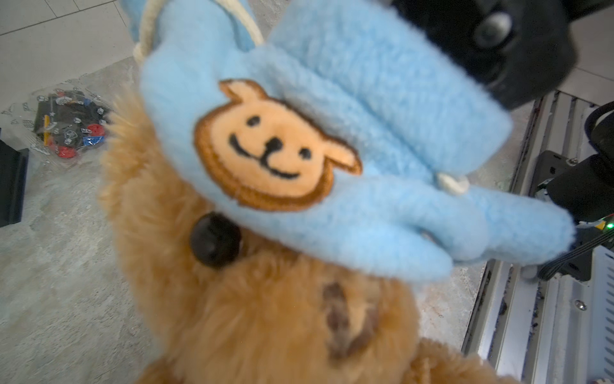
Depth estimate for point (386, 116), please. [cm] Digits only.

5.5

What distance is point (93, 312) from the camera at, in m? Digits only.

0.219

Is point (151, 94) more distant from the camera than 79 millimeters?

no

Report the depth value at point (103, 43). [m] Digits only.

0.429

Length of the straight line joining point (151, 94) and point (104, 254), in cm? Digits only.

27.5

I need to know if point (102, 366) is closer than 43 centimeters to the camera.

yes

